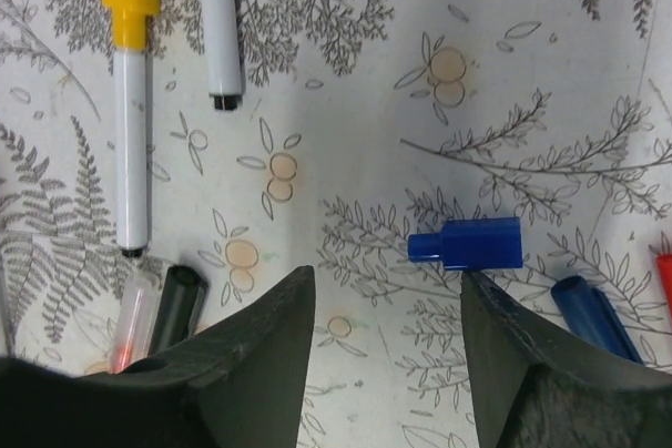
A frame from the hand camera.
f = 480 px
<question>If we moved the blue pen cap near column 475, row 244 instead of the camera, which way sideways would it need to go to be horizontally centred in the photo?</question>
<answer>left</answer>
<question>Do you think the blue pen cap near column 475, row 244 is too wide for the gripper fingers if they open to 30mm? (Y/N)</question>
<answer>N</answer>
